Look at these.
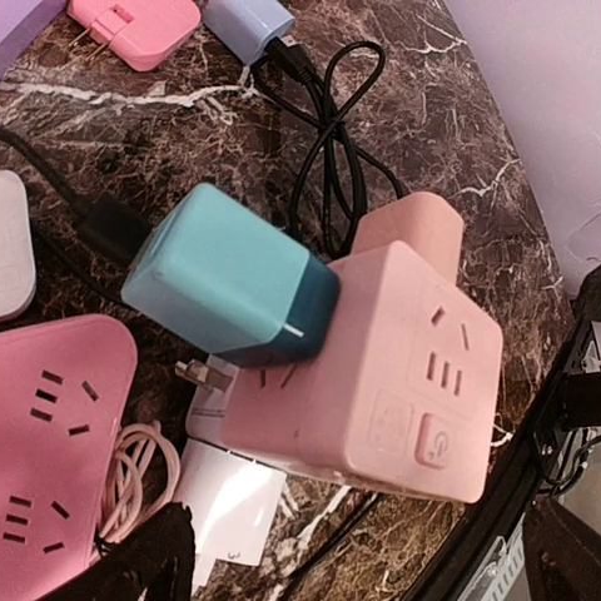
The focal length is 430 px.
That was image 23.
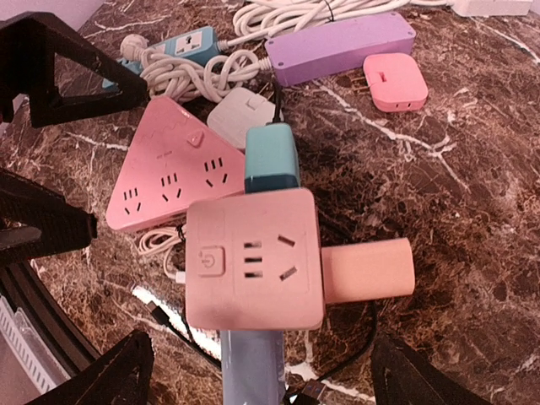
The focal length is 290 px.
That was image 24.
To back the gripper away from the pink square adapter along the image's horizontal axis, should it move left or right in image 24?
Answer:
Left.
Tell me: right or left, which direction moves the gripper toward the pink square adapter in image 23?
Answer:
Left.
